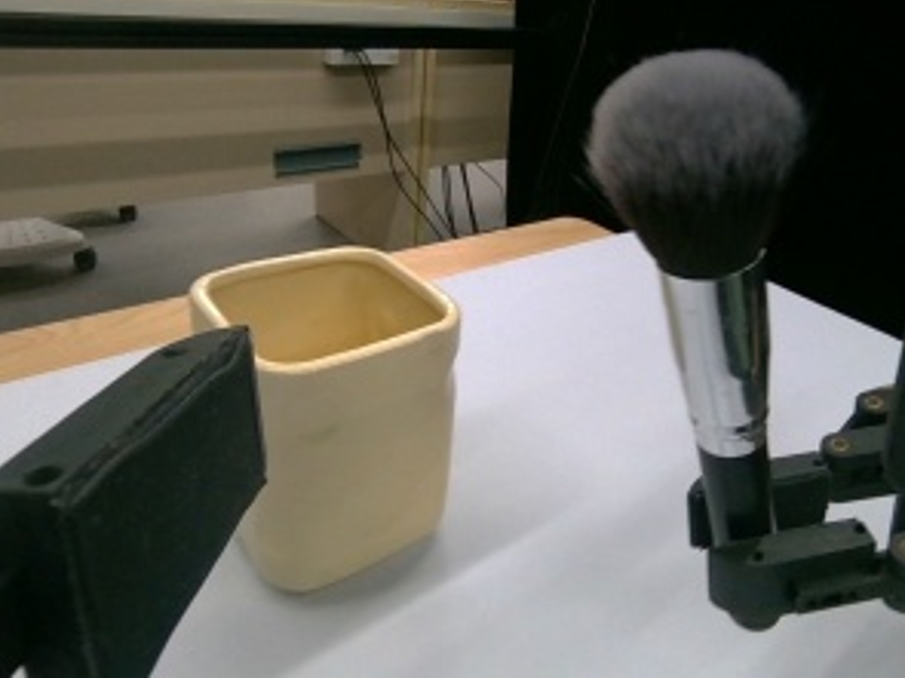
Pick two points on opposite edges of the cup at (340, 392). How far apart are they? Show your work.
Real size ≈ 12.8 cm
Edges: (311, 252), (376, 558)
Size in pixels = √((376 − 311)² + (558 − 252)²) = 313 px
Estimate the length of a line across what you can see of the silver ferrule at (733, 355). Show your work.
Real size ≈ 1.9 cm
Edges: (675, 360), (767, 353)
Size in pixels = √((767 − 675)² + (360 − 353)²) = 92 px
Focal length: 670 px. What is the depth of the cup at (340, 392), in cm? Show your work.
Depth = focal length × real size / size in pixels = 670 × 12.8 / 313 = 27.4 cm
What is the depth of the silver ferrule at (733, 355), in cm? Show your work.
Depth = focal length × real size / size in pixels = 670 × 1.9 / 92 = 13.8 cm
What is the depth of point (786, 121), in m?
0.110
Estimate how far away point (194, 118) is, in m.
1.350
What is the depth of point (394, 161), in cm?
167.3
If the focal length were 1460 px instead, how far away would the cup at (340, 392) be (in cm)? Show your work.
Depth = focal length × real size / size in pixels = 1460 × 12.8 / 313 = 59.7 cm
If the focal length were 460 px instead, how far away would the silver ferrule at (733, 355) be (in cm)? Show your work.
Depth = focal length × real size / size in pixels = 460 × 1.9 / 92 = 9.5 cm
